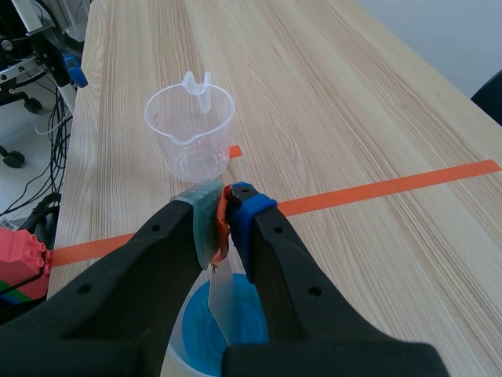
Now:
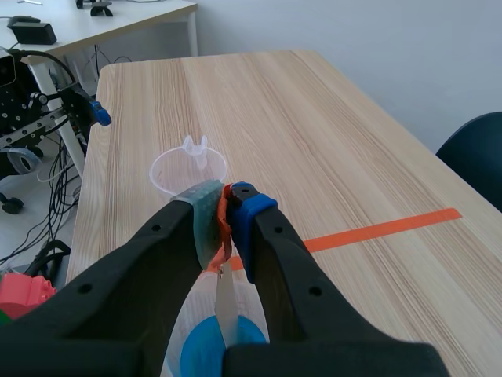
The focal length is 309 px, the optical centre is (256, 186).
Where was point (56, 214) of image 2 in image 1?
[58, 167]
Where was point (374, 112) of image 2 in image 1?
[401, 52]
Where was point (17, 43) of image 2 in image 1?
out of view
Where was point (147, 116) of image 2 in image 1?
[144, 55]
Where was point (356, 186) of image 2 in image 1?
[380, 134]
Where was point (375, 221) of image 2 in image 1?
[402, 173]
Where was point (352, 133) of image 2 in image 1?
[376, 76]
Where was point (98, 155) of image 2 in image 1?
[90, 98]
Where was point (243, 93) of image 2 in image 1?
[252, 29]
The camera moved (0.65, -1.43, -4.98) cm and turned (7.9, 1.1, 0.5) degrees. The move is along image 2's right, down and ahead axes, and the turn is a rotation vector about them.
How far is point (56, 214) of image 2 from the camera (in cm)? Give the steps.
Match in image 1: (58, 167)
Lens distortion: small
With the camera's turn undone = (58, 167) rotated by (-7.9, -1.1, -0.5) degrees = (49, 211)
Disparity in x = 49 − 56 = -7 px, too small to triangulate
Estimated depth ≈ 129.9 cm
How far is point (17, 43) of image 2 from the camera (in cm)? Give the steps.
Match in image 1: out of view, so can't triangulate
Estimated depth ≈ 88.6 cm
